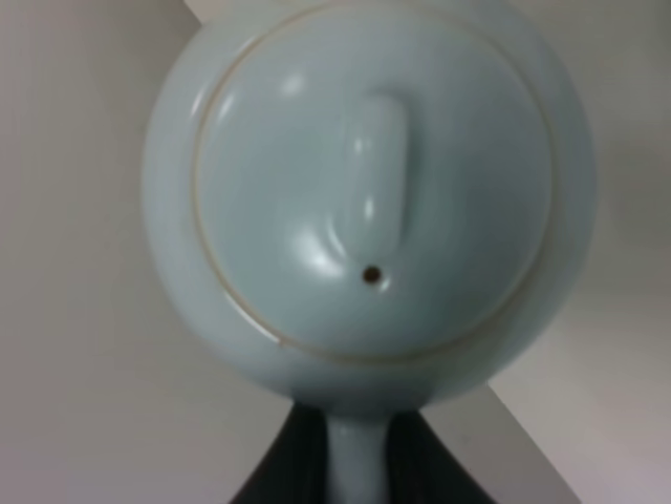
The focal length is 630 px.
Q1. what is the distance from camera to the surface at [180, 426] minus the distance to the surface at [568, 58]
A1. ~11.8 cm

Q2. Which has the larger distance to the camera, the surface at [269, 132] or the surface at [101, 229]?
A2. the surface at [101, 229]

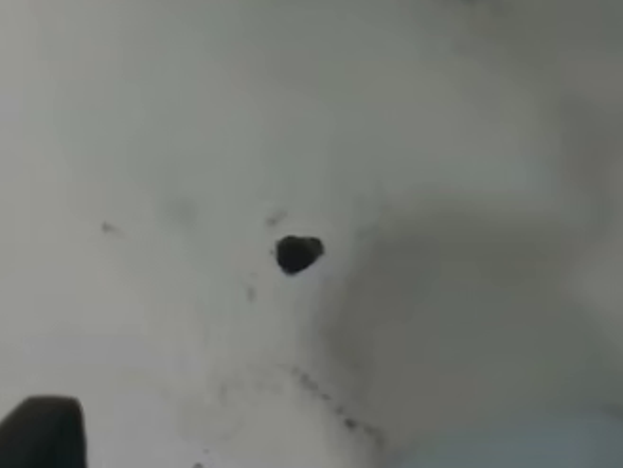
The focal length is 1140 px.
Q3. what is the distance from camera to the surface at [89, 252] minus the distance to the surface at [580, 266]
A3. ~5.2 cm

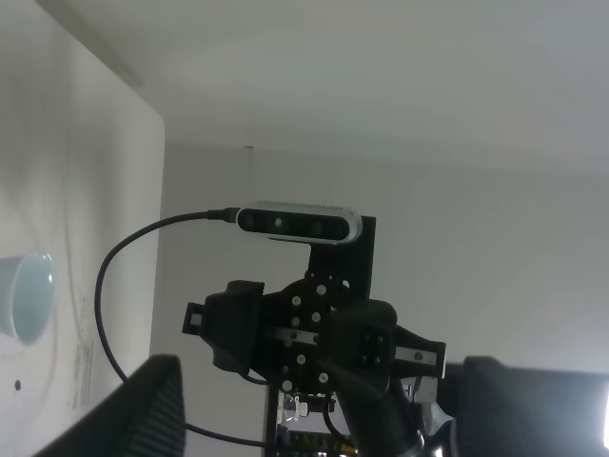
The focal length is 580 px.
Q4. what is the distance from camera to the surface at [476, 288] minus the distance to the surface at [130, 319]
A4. ~78.8 cm

